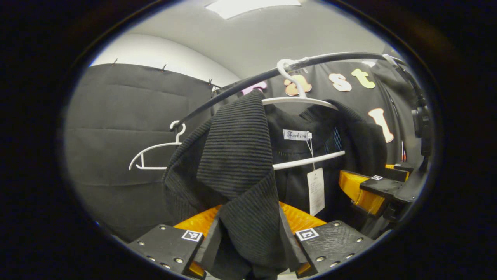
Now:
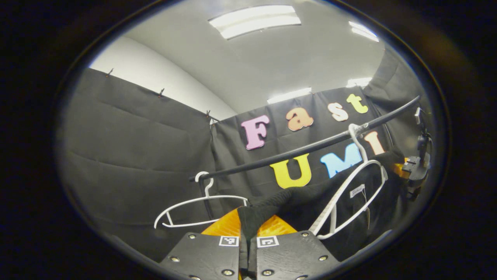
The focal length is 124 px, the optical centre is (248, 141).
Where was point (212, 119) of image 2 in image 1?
[214, 86]
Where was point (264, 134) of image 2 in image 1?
hidden
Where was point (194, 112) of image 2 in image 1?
[196, 81]
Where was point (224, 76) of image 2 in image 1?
[230, 48]
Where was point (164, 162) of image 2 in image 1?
[163, 124]
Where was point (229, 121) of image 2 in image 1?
[229, 87]
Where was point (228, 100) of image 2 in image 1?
[236, 70]
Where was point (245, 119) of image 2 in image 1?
[245, 85]
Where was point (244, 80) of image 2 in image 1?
[251, 51]
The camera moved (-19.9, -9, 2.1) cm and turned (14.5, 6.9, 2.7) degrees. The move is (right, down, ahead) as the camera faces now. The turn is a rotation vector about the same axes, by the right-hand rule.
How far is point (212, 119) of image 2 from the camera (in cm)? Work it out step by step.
In image 1: (214, 86)
Lens distortion: too large to triangulate
Estimated depth ≈ 163.3 cm
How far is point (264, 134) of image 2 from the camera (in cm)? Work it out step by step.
In image 1: hidden, so can't triangulate
Estimated depth ≈ 123.9 cm
